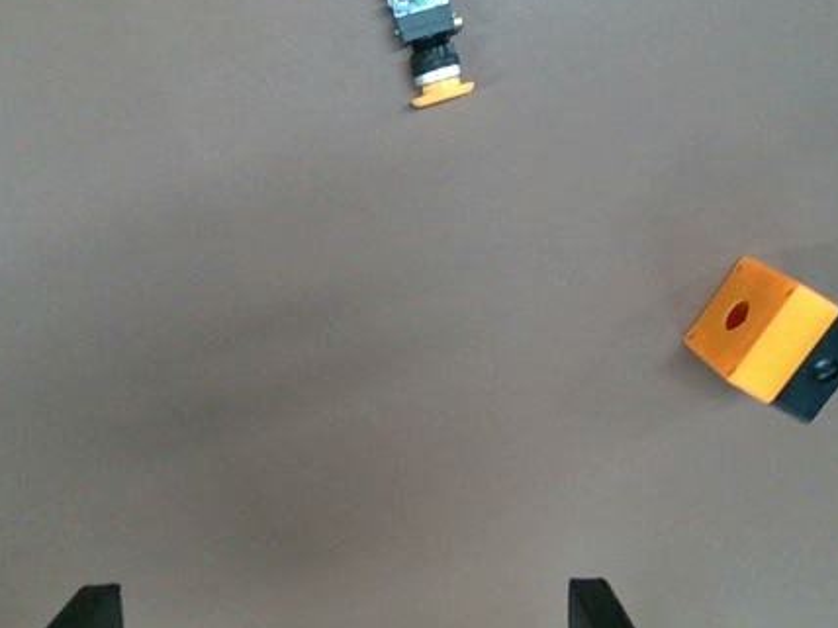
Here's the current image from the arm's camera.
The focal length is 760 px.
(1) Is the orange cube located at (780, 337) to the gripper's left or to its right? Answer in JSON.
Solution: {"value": "right"}
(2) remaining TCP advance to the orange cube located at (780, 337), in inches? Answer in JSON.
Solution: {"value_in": 11.6}
